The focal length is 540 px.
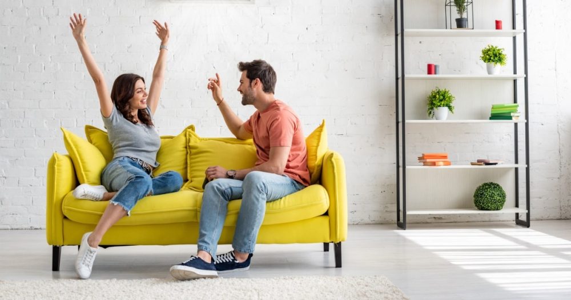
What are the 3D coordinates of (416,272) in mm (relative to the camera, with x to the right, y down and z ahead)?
(663, 621, 2740)

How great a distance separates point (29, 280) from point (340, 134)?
2.73 metres

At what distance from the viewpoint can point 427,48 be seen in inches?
183

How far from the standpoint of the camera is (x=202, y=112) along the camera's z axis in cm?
449

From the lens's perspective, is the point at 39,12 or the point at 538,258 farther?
the point at 39,12

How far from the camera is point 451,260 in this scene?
304 centimetres

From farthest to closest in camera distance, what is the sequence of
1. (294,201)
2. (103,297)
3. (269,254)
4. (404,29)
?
(404,29) → (269,254) → (294,201) → (103,297)

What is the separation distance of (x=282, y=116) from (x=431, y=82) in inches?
87.3

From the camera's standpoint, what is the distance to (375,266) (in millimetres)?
2914

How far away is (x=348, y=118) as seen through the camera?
15.0 feet

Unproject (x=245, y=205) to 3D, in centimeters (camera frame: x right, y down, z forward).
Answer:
(-20, 27, 264)

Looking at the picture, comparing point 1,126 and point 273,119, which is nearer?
point 273,119

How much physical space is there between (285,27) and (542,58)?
7.43 feet

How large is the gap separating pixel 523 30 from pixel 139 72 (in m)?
3.16

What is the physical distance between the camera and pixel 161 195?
112 inches

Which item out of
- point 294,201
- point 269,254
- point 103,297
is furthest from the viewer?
point 269,254

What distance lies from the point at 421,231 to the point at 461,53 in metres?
1.60

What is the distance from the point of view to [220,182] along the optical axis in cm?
270

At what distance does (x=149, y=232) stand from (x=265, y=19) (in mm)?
2370

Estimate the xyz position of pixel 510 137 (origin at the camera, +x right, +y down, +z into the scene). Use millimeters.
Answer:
(1962, -109, 4715)

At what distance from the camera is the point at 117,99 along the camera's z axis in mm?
3053

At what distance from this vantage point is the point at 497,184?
446 cm

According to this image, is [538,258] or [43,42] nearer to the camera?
[538,258]
